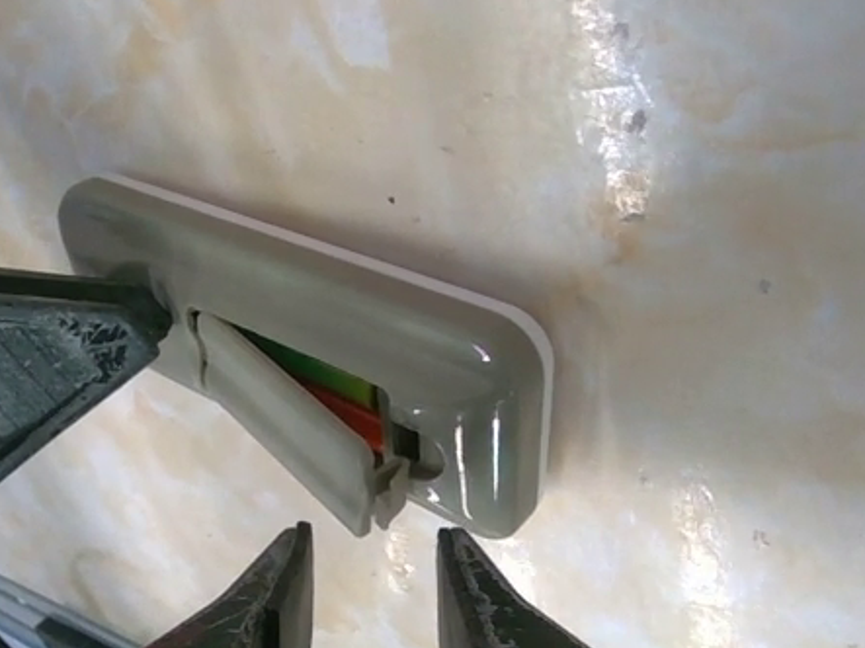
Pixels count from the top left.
Question: Straight-line check: does the green battery at (x=301, y=365) lie within 1 in of the fingertips? Reply YES or NO.
Answer: NO

Question: What is the camera-frame offset (left/right, up/down, forward/back) of the green battery at (x=301, y=365) relative to the red-orange battery at (x=350, y=418)? In inches, please.
Answer: 0.4 in left, 0.4 in up, 0.3 in forward

